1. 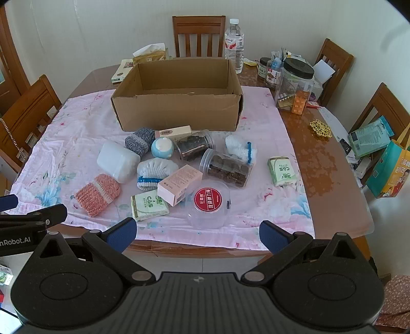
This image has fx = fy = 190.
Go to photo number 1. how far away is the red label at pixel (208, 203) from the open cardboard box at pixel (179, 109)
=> approx 219 mm
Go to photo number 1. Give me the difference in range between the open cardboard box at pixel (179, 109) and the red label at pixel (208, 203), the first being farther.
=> By about 95 mm.
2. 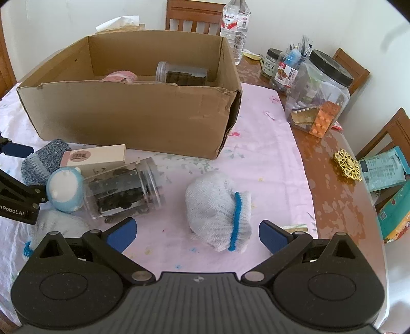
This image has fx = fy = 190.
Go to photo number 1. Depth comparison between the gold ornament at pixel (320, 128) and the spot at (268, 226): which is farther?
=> That's the gold ornament at pixel (320, 128).
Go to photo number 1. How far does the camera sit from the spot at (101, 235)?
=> It's roughly 91 mm from the lens.
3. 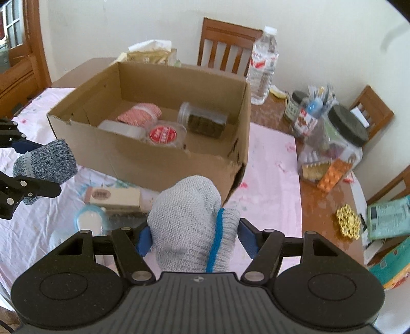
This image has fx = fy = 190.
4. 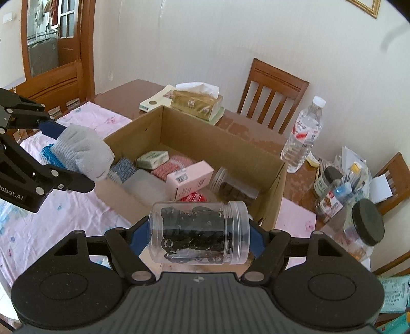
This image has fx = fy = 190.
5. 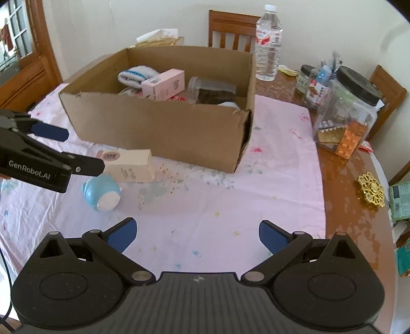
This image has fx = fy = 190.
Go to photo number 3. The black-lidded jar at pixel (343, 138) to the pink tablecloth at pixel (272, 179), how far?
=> Close to 152 mm.
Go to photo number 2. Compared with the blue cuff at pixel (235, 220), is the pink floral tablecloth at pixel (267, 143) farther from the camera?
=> Yes.
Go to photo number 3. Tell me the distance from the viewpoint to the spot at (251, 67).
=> It's roughly 424 mm from the lens.
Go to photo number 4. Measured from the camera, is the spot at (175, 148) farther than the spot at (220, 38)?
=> No.
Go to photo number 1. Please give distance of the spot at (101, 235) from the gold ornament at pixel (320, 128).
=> About 567 mm.
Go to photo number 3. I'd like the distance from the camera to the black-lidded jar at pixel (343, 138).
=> I'd say 243 mm.
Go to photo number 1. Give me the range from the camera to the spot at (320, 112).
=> It's roughly 527 mm from the lens.
